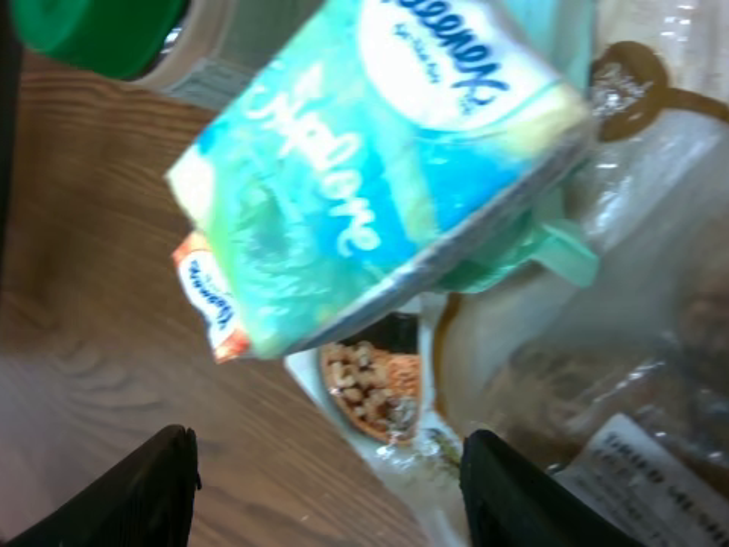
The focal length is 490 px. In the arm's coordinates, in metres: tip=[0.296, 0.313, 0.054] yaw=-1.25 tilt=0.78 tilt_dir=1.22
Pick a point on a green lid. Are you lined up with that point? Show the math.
Green lid: pixel (102, 35)
Going straight down, the gripper lands at: (458, 399)
Gap right in the image ≈ -0.069 m
Gap up in the image ≈ 0.098 m
Image right, in the arm's axes = (cos(yaw), sin(yaw)) = (cos(-1.25), sin(-1.25)) = (0.315, -0.949)
Image up, in the arm's axes = (-sin(yaw), cos(yaw)) = (0.949, 0.315)
Move = gap right × image right + gap up × image up = -0.069 × (0.315, -0.949) + 0.098 × (0.949, 0.315) = (0.071, 0.096) m
Target = tip + move = (0.296, 0.313) + (0.071, 0.096) = (0.367, 0.409) m
Length of the move = √(0.071² + 0.096²) = 0.119 m
Lined up (within 0.02 m)? 0.119 ≥ 0.02, so no
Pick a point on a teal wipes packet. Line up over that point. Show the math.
Teal wipes packet: pixel (406, 128)
Going straight down, the gripper lands at: (458, 399)
Gap right in the image ≈ 0.018 m (measured in the arm's xy plane; from this camera angle, the point appears left of the landing spot)
Gap up in the image ≈ 0.059 m
Image right, in the arm's axes = (cos(yaw), sin(yaw)) = (cos(-1.25), sin(-1.25)) = (0.315, -0.949)
Image up, in the arm's axes = (-sin(yaw), cos(yaw)) = (0.949, 0.315)
Move = gap right × image right + gap up × image up = 0.018 × (0.315, -0.949) + 0.059 × (0.949, 0.315) = (0.062, 0.002) m
Target = tip + move = (0.296, 0.313) + (0.062, 0.002) = (0.358, 0.315) m
Length of the move = √(0.062² + 0.002²) = 0.062 m
Already lined up (within 0.02 m)? 0.062 ≥ 0.02, so no
